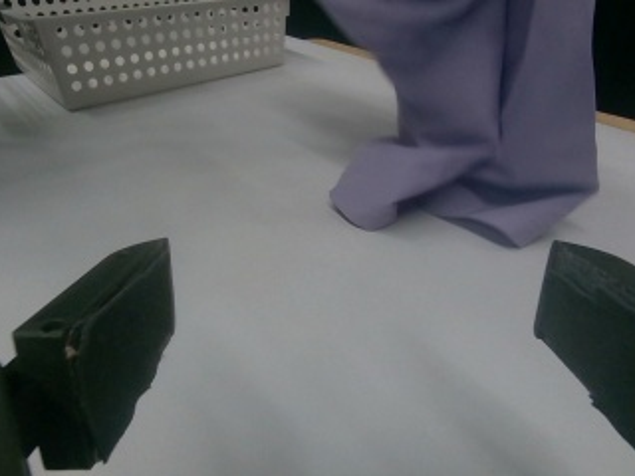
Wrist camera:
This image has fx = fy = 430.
Input: the depth at the point at (626,346)?
Output: 3 in
Input: Estimate the camera's range to the point at (481,84).
Output: 9 in
Input: Depth check: is the point at (514,133) in front of the point at (372,129) from the camera's point of view? (Y/N)
Output: Y
